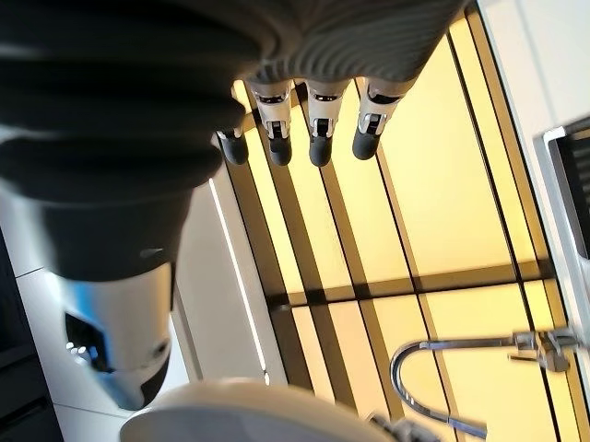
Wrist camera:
(1) Please tell me the depth of the point at (x=275, y=388) as seen from the camera. Give it in millimeters.
Solution: 176 millimeters.
(2) what is distance of the point at (x=314, y=61) to the camera
Give it in millimeters.
Solution: 74 millimeters.
(3) Is the point at (x=317, y=66) or the point at (x=314, y=105) the nearer one?
Solution: The point at (x=317, y=66).
(4) Range to the point at (x=352, y=54), in millimeters?
Solution: 73 millimeters.
(5) How far away does the point at (x=412, y=79) sit from the point where this was shot, in millimeters?
Solution: 91 millimeters.
(6) How far off is the point at (x=153, y=201) from whoever took this picture, in millimeters?
Solution: 59 millimeters.
(7) Checking: how far is the point at (x=153, y=201) from the point at (x=275, y=388), in millimeters?
Solution: 155 millimeters.
